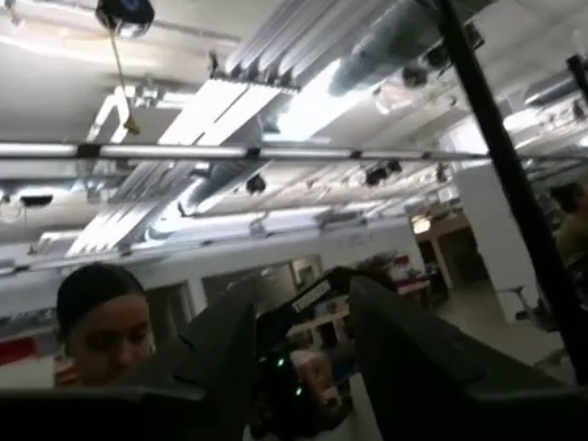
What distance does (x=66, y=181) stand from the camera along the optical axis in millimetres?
3669

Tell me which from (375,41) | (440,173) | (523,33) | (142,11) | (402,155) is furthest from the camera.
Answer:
(440,173)

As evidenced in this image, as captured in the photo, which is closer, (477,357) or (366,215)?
(477,357)

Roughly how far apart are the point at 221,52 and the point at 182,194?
6.384 ft

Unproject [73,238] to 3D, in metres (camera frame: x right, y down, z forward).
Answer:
(-2.616, 0.218, 4.881)

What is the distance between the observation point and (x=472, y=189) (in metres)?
4.989

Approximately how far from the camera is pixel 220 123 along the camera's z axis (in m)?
3.412

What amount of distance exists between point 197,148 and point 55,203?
7.083ft

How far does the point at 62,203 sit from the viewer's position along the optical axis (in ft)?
14.151

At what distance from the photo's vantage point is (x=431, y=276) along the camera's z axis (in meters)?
5.224

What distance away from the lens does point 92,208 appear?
15.160ft

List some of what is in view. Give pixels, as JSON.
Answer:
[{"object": "person", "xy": [101, 322]}]

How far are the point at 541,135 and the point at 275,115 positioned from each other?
3251 mm

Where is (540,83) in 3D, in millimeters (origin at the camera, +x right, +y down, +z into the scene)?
(2581, -1445, 4596)

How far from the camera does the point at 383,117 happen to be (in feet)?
14.450

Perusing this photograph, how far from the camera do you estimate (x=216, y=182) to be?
4.497 metres

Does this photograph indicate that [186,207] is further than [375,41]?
Yes

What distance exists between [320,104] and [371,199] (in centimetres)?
235.6
